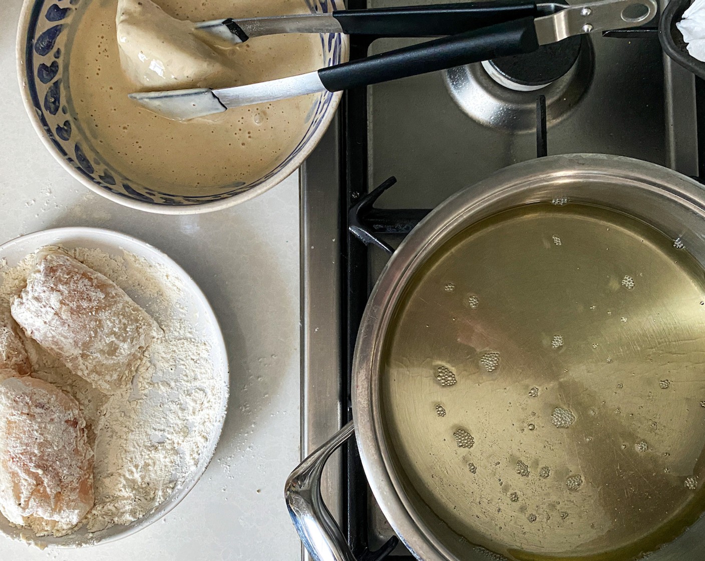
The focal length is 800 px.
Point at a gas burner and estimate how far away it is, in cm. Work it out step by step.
Position in the image: (521, 84)
Opposite edges: (455, 102), (594, 68)
Apparent size = sqrt((594 - 455)^2 + (102 - 68)^2) = 143 px
Physical size ≈ 10.3 cm
Depth = focal length * physical size / apparent size = 800 * 10.3 / 143 = 57.6 cm
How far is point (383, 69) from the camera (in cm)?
49.1
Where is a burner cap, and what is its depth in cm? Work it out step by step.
Position in the image: (536, 65)
Opposite edges: (492, 77), (580, 51)
Apparent size = sqrt((580 - 492)^2 + (77 - 51)^2) = 92 px
Physical size ≈ 6.2 cm
Depth = focal length * physical size / apparent size = 800 * 6.2 / 92 = 53.9 cm
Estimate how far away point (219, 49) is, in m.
0.562
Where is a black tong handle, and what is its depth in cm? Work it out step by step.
Position in the image: (434, 55)
Opposite edges: (322, 81), (534, 32)
Apparent size = sqrt((534 - 322)^2 + (81 - 32)^2) = 218 px
Physical size ≈ 13.0 cm
Depth = focal length * physical size / apparent size = 800 * 13.0 / 218 = 47.7 cm
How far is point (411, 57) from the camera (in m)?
0.483
